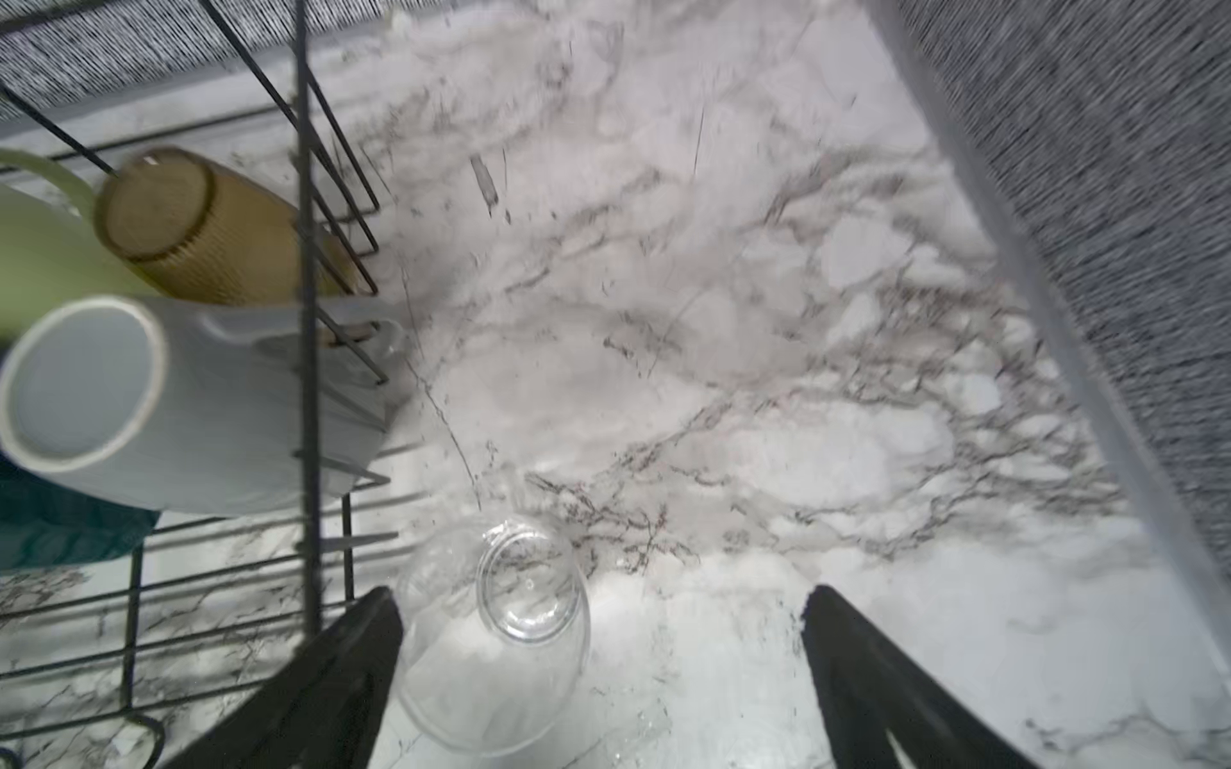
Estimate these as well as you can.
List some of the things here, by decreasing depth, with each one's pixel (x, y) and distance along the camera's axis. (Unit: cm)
1. clear glass cup: [495, 614], 22.4 cm
2. white mug: [151, 403], 12.8 cm

